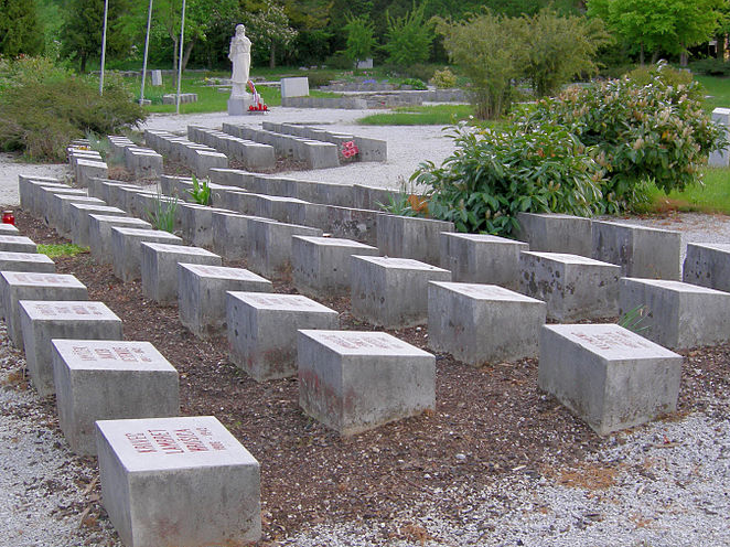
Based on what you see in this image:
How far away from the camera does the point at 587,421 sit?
164 inches

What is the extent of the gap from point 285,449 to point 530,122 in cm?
591

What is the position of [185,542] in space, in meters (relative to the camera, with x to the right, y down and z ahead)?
(-0.64, 0.96, 3.19)

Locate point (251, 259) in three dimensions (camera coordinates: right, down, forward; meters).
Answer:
(-0.96, -0.12, 7.52)

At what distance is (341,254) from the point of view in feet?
21.2

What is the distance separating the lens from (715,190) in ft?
37.7

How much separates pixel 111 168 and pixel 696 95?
8675 millimetres

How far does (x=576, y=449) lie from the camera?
3953 millimetres

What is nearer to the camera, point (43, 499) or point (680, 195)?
point (43, 499)

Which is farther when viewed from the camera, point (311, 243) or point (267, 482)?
point (311, 243)

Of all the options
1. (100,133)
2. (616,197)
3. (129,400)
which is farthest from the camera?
(100,133)

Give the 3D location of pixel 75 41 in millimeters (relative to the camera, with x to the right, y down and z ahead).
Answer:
(-14224, -11408, 43535)

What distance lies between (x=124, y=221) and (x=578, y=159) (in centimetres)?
403

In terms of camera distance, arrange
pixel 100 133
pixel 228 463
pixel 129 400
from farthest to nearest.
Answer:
pixel 100 133, pixel 129 400, pixel 228 463

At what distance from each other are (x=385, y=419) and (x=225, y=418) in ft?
2.63

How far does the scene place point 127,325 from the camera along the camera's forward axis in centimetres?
595

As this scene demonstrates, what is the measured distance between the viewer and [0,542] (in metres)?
3.31

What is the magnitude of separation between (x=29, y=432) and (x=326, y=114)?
891 inches

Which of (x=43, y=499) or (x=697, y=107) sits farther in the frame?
(x=697, y=107)

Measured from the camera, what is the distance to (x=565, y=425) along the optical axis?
4.16m

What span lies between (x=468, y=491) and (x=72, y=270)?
16.6 ft

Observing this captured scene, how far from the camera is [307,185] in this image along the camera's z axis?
9.90 metres

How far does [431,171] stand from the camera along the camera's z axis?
26.2 feet
